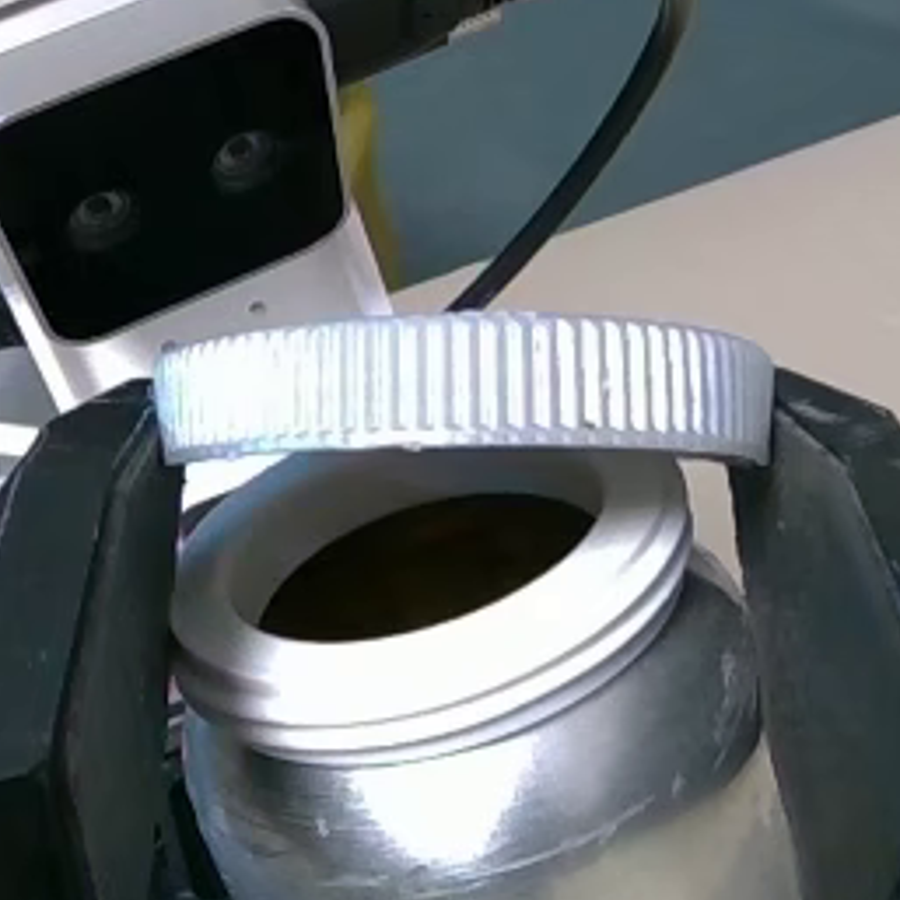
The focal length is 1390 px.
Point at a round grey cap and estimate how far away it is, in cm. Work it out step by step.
Pixel: (464, 386)
Opposite edges: (155, 388), (772, 388)
Size in pixels = 772 - 155 = 617 px
Physical size ≈ 5.4 cm
Distance = focal length · physical size / size in pixels = 1390 · 5.4 / 617 = 12.2 cm
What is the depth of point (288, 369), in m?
0.117
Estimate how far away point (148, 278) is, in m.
0.178
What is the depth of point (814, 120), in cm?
117.5
